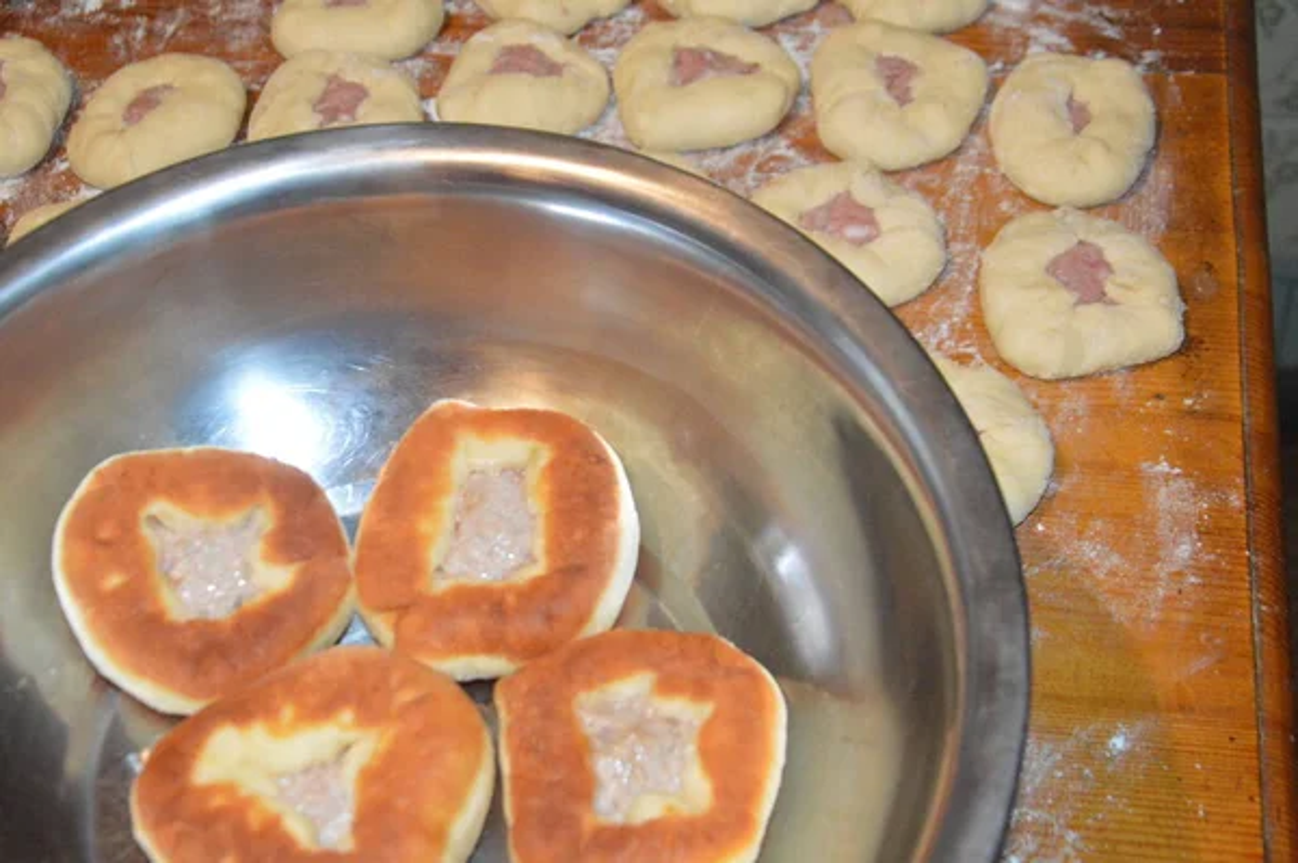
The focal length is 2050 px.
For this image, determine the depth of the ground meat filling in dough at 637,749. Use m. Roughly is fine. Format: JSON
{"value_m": 0.63}
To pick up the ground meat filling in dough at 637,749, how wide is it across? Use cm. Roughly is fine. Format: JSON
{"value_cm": 4}
